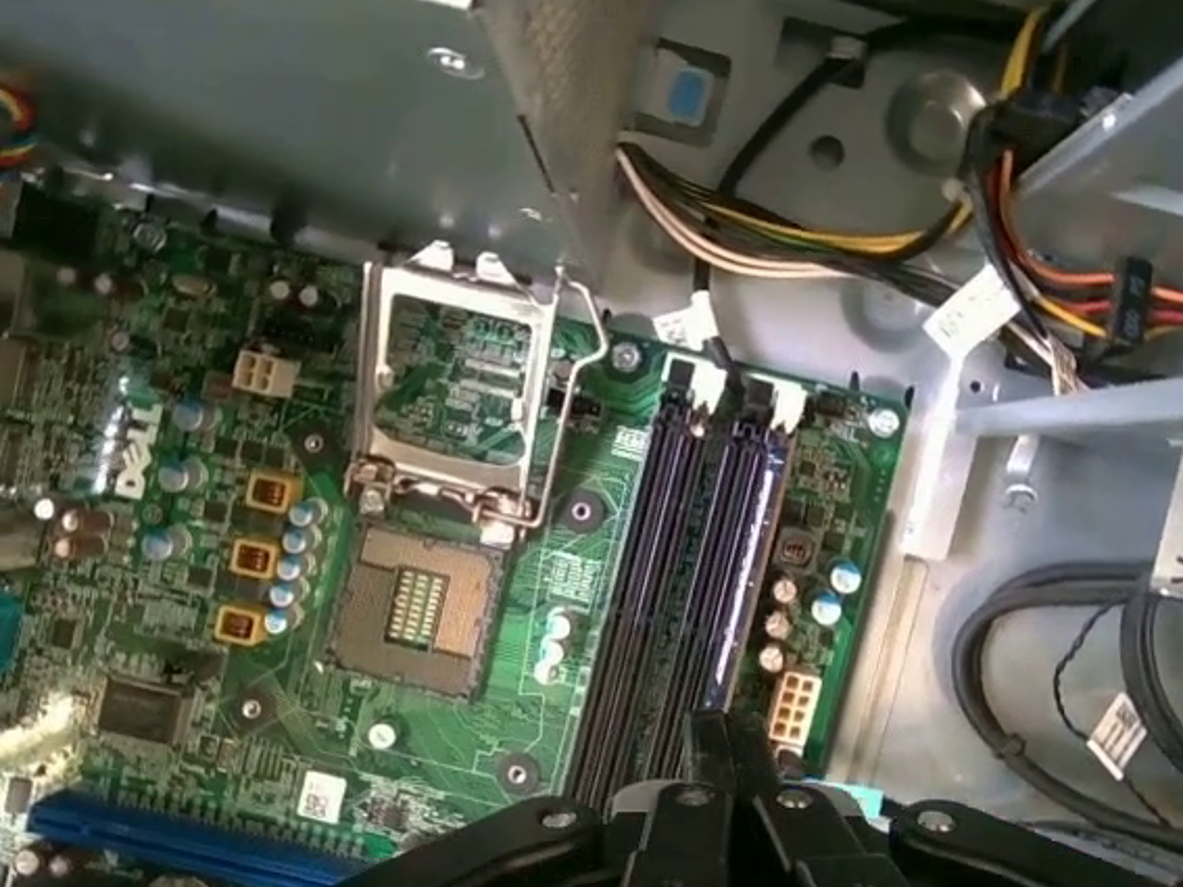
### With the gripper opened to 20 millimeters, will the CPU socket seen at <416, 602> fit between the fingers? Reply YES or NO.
NO

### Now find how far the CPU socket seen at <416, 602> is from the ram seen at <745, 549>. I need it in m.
0.091 meters

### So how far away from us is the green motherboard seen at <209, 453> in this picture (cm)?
22.2 centimeters

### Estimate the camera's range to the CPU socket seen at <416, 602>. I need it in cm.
22.4 centimeters

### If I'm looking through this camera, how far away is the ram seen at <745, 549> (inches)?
8.3 inches

